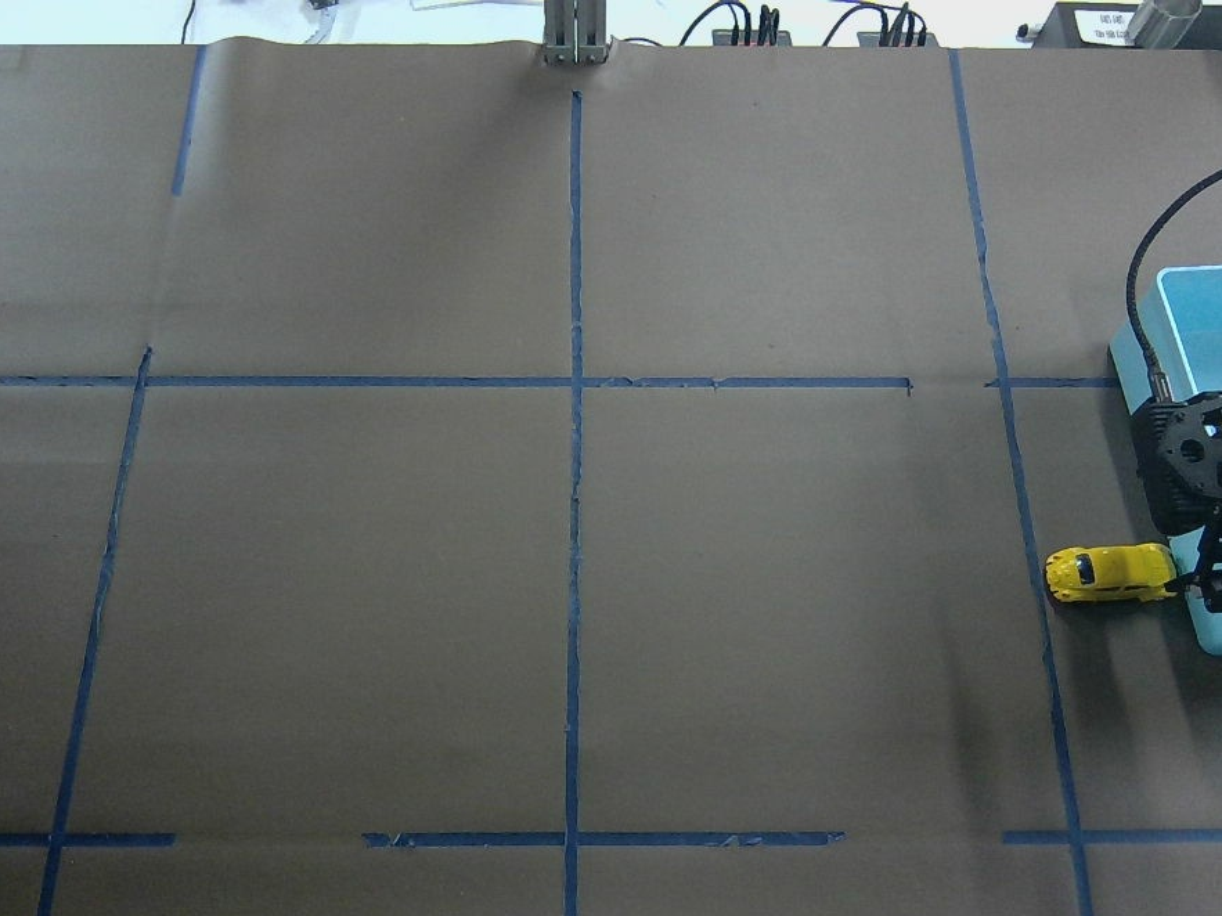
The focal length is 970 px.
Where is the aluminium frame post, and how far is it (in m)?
(575, 31), 0.993 m
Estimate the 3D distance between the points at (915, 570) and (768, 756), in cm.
20.6
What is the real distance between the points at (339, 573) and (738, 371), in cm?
40.3
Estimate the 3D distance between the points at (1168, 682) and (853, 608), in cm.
26.4
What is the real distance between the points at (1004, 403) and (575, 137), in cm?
49.9
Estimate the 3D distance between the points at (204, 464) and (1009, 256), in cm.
78.7
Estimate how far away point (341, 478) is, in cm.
86.1
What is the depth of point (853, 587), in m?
0.83
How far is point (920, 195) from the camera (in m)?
0.97
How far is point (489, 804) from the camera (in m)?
0.77
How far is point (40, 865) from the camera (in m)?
0.74
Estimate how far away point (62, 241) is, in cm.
94.3
